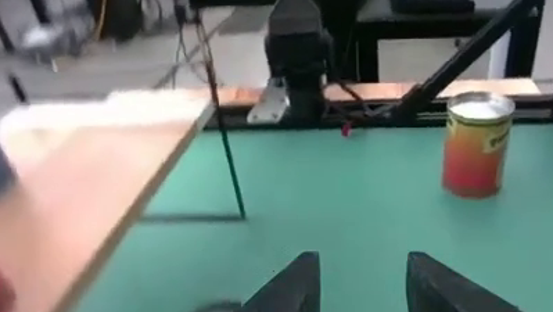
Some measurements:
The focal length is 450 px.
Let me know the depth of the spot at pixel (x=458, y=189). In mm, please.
Around 479 mm.
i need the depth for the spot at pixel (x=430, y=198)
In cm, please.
Roughly 48.5 cm from the viewpoint.
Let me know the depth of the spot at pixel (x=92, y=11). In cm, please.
Close to 437.7 cm.
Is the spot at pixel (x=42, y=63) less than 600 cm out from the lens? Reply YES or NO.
YES.
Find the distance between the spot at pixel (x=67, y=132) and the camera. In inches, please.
Around 16.1 in.
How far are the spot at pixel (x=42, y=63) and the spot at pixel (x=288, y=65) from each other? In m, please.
Somewhere around 4.044 m.
